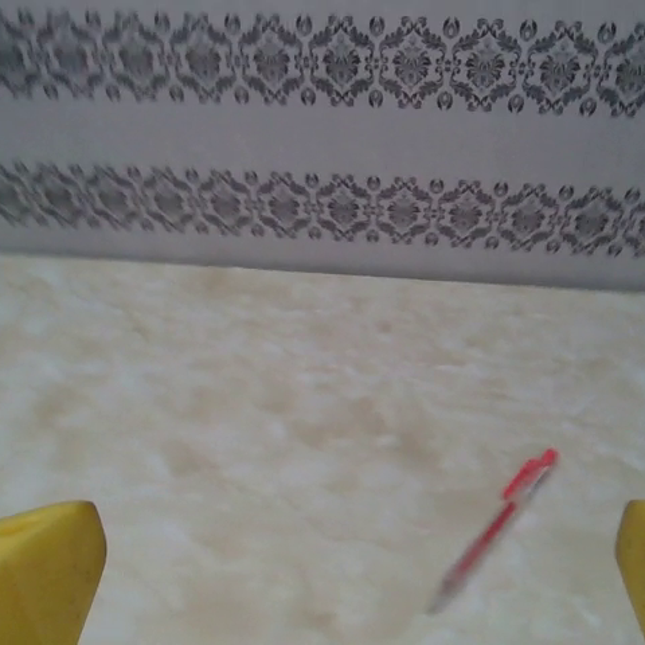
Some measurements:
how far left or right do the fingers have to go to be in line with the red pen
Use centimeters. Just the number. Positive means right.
+8.4
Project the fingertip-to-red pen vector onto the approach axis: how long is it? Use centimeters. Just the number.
17.1
